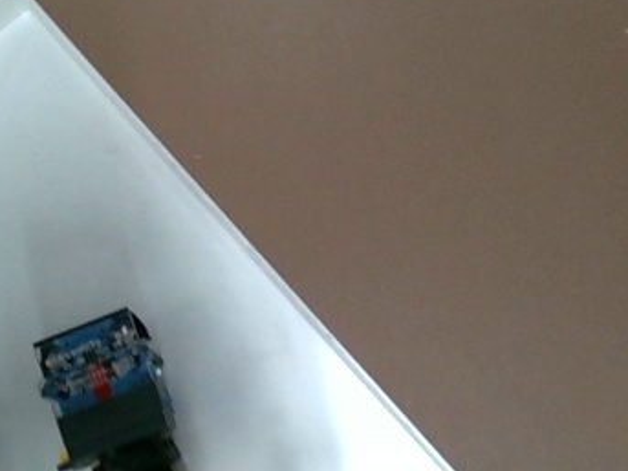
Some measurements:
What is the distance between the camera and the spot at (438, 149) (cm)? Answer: approx. 46.3cm
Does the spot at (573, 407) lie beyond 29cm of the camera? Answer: yes
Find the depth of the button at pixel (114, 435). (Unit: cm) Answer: approx. 21.4cm
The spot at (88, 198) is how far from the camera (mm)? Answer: approx. 258mm
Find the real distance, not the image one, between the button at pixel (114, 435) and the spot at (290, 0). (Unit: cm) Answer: approx. 34.7cm
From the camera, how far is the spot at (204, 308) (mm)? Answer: approx. 251mm
